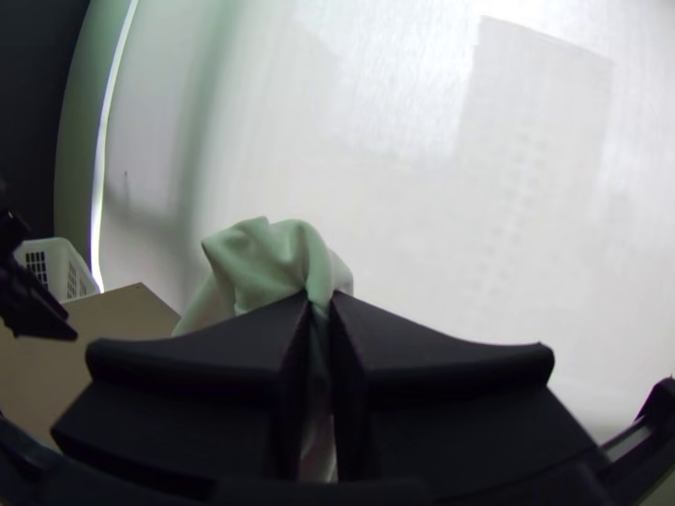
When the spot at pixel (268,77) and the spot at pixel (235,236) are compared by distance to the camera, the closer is the spot at pixel (235,236).
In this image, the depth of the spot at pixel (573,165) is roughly 39.9 centimetres.
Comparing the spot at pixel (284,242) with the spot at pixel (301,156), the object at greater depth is the spot at pixel (301,156).
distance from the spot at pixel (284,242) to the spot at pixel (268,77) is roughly 58.7 centimetres
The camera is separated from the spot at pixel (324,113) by 54.5 centimetres.
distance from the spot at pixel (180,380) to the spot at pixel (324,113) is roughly 57.4 centimetres
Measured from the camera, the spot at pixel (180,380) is 3.9 centimetres away.
